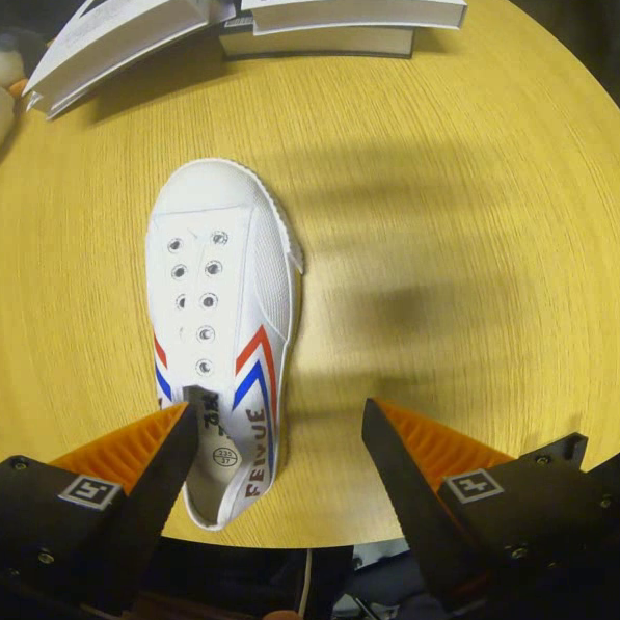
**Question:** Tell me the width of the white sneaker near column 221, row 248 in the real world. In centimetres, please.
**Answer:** 7.1 centimetres

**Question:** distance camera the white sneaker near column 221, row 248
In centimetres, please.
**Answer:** 17.3 centimetres

